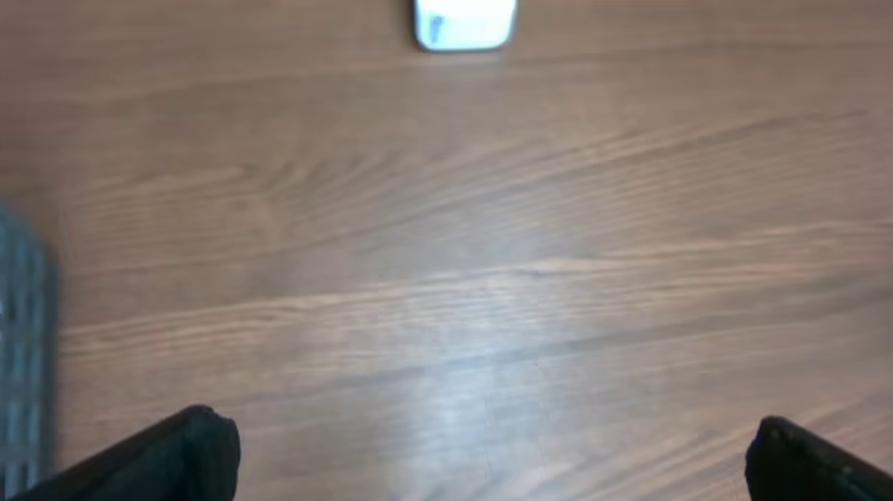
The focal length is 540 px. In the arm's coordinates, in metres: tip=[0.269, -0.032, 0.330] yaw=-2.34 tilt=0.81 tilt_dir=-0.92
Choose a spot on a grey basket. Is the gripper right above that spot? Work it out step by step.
Grey basket: at (2, 262)
Spot straight below the gripper: (414, 442)
Offset right in the image ≈ -0.261 m
Offset up in the image ≈ 0.101 m
Image right, in the arm's axes = (cos(yaw), sin(yaw)) = (cos(-2.34), sin(-2.34)) = (-0.696, -0.718)
Image up, in the arm's axes = (-sin(yaw), cos(yaw)) = (0.718, -0.696)
Move = offset right · image right + offset up · image up = -0.261 · (-0.696, -0.718) + 0.101 · (0.718, -0.696) = (0.254, 0.117) m
Target = tip + move = (0.269, -0.032) + (0.254, 0.117) = (0.523, 0.085) m
Length of the move = √(0.254² + 0.117²) = 0.280 m
Lined up (within 0.02 m)? 0.280 ≥ 0.02, so no
